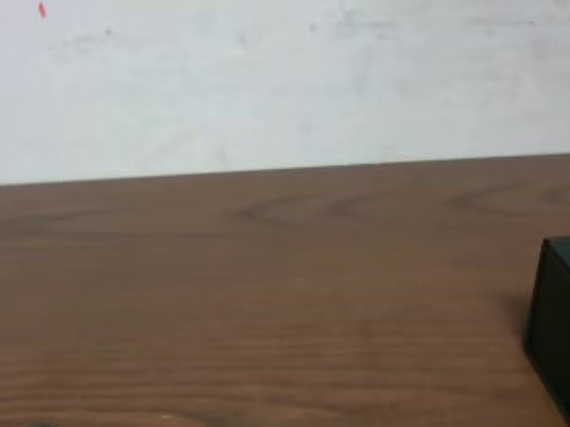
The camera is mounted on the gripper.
[request] Which is at a greater distance from the camera, point column 296, row 61 or point column 239, row 249?
[reply] Point column 296, row 61
[request] Find the real distance, not the image one, between the plain white wall at column 366, row 43 and point column 554, row 54. Roughly is fine.
[reply] 187 mm
[request] Say which is more distant from the camera: point column 544, row 278 or the plain white wall at column 366, row 43.
[reply] The plain white wall at column 366, row 43
[request] What's the camera depth reading for point column 2, row 212? Roughly is fine.
[reply] 577 mm
[request] How far from the camera would you say point column 262, row 196 is? Roughly is fine.
[reply] 566 mm
